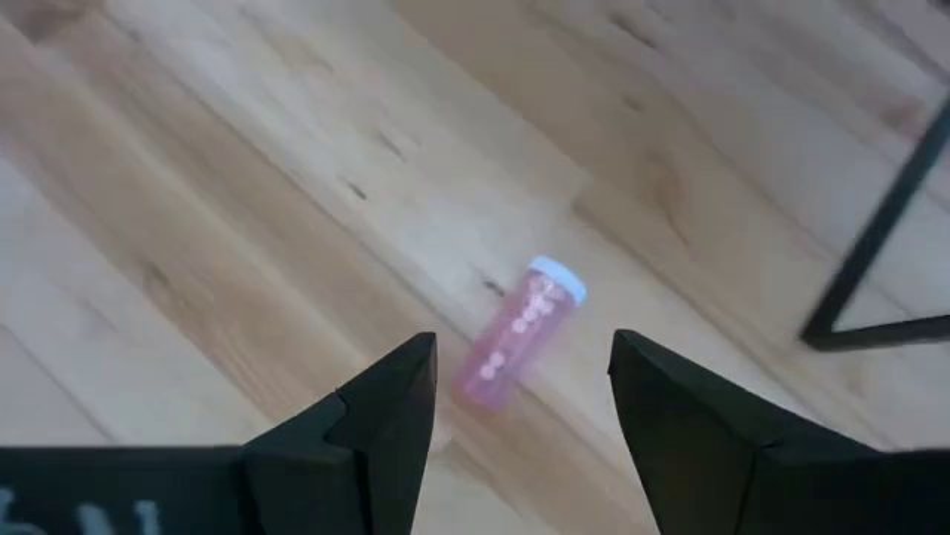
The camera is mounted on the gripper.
- the pink bottle at 518,330 camera range: 0.209 m.
- max dimension of the pink bottle at 518,330: 0.073 m.
- gripper opening for the pink bottle at 518,330: 0.025 m.
